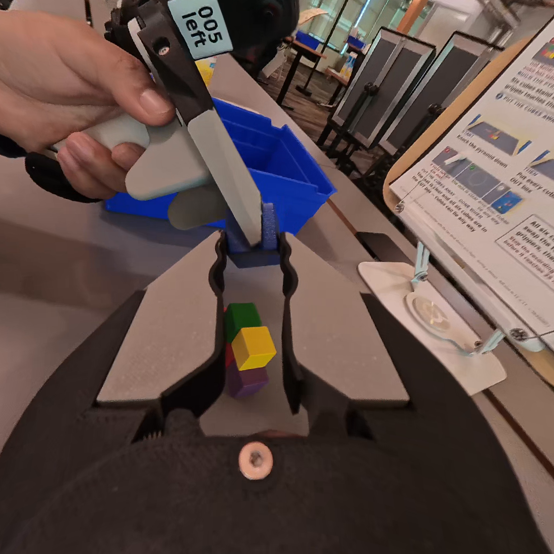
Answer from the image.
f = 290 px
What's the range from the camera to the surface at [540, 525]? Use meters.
0.314
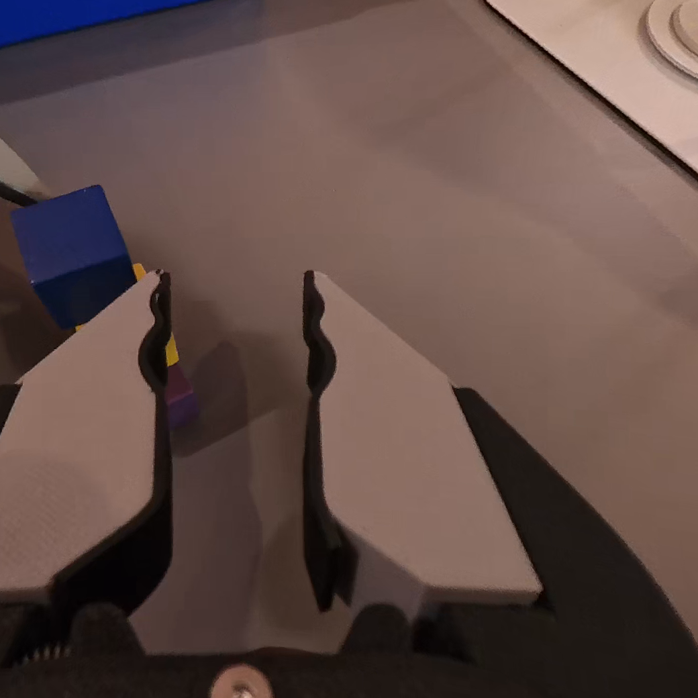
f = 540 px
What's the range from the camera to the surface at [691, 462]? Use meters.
0.217
